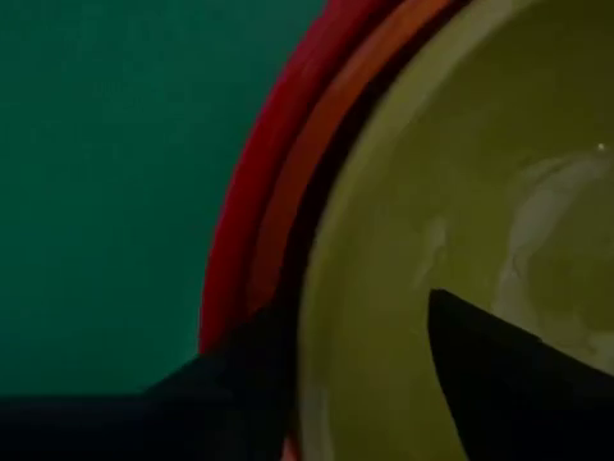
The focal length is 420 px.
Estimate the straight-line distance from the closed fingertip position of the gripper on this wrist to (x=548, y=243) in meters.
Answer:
0.06

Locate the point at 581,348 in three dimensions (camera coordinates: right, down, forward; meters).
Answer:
(0.089, 0.039, 0.128)

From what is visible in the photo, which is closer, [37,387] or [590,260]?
[590,260]

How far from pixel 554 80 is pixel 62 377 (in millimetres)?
233

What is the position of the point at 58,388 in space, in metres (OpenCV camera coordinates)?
(-0.119, 0.076, 0.203)

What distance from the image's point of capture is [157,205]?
0.19m

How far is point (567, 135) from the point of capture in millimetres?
112

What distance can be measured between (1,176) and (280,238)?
0.16m

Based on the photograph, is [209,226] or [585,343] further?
[209,226]

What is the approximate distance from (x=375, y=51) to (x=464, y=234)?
2.39 inches

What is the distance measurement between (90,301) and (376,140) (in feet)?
0.56

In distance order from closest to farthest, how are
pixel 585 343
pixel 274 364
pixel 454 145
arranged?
pixel 274 364 < pixel 454 145 < pixel 585 343

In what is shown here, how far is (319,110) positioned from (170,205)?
0.13m

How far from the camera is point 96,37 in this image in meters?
0.18

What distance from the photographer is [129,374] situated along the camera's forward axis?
20.7cm

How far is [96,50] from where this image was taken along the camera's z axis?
0.18 meters

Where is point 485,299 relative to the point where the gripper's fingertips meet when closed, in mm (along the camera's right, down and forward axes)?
(38, 1, 13)

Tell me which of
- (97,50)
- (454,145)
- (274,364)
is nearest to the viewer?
(274,364)

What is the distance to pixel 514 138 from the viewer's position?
110 millimetres

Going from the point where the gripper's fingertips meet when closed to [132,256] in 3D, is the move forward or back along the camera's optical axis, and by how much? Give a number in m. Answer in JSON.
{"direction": "forward", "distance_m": 0.088}

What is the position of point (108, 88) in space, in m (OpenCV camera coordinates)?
(-0.084, -0.060, 0.180)

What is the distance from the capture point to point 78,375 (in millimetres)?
204

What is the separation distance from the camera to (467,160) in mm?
110

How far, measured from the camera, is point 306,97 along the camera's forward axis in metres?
0.08

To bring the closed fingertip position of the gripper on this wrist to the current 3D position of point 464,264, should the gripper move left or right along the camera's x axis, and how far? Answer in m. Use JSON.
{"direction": "right", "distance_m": 0.030}
